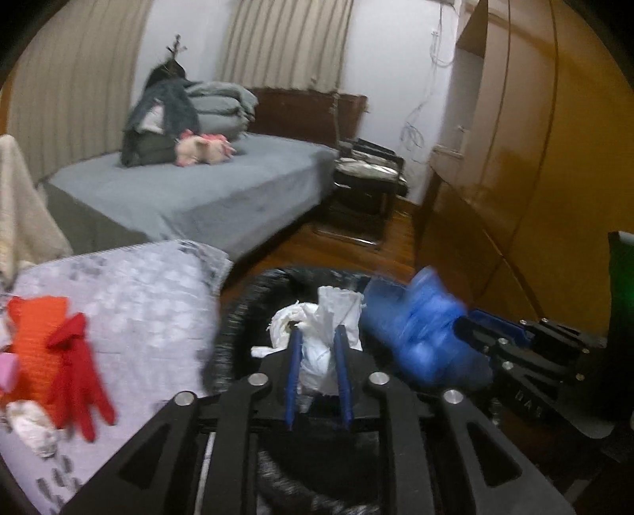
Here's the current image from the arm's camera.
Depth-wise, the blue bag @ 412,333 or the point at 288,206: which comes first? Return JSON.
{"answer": "blue bag @ 412,333"}
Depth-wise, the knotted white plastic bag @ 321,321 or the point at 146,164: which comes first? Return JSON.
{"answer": "knotted white plastic bag @ 321,321"}
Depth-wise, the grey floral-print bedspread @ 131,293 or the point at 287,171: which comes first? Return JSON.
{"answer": "grey floral-print bedspread @ 131,293"}
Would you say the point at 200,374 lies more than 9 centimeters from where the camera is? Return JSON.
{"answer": true}
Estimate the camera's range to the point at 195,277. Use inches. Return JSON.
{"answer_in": 12.7}
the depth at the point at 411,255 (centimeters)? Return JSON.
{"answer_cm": 161.4}
